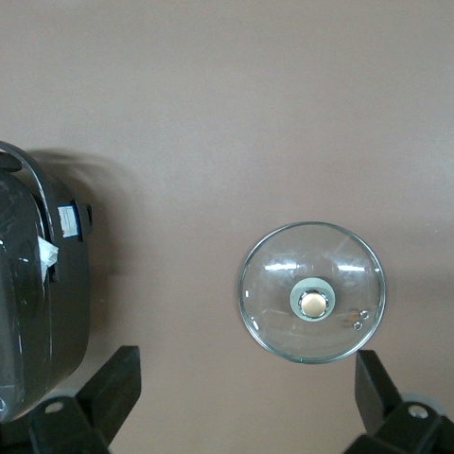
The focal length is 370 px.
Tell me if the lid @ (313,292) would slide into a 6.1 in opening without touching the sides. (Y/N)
N
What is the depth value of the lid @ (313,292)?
The camera sees the lid @ (313,292) at a depth of 55.6 cm.
